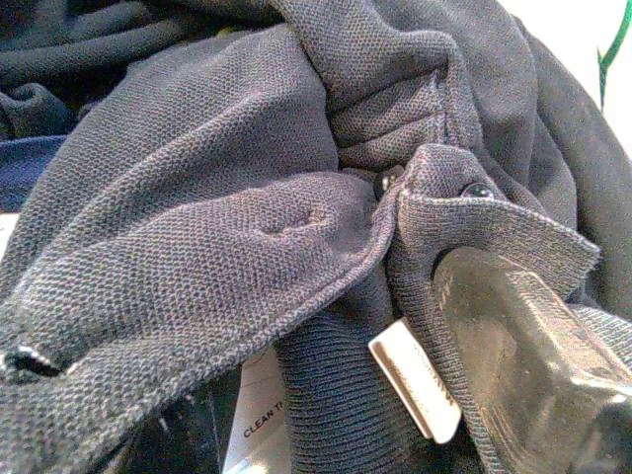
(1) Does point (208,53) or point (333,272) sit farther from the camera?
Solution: point (208,53)
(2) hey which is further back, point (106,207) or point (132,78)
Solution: point (132,78)
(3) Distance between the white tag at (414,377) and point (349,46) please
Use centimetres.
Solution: 7.8
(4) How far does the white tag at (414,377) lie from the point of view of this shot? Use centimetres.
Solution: 9.0
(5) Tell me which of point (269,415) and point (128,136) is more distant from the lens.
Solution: point (269,415)
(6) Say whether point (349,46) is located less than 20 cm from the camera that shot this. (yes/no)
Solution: Yes.
